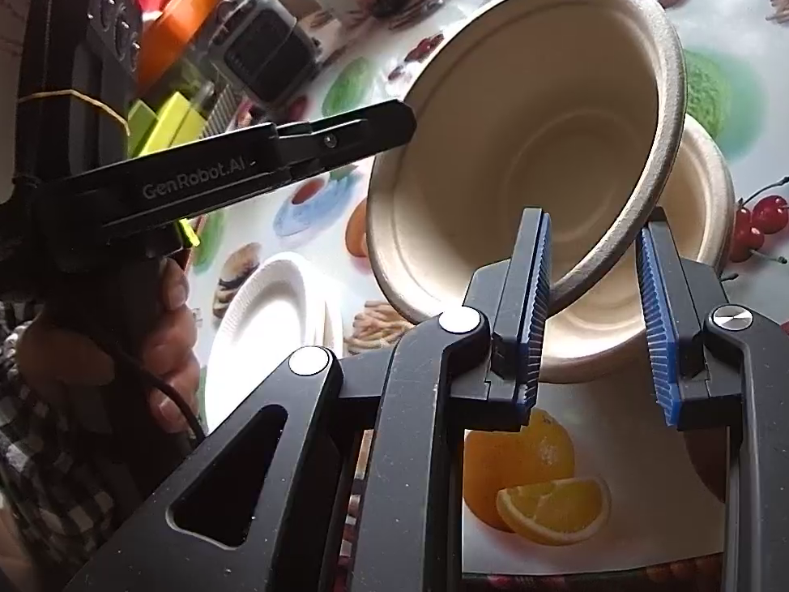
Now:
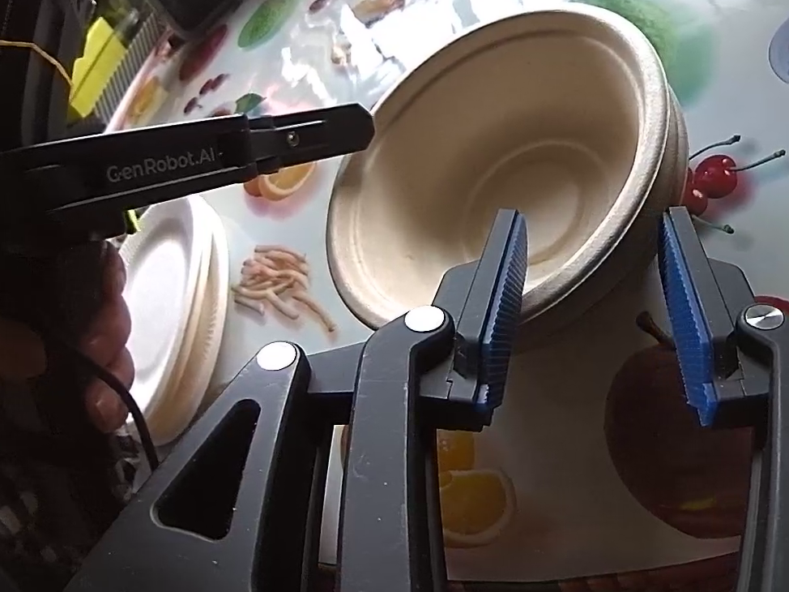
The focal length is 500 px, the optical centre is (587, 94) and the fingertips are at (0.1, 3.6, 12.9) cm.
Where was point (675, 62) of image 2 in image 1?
[729, 113]
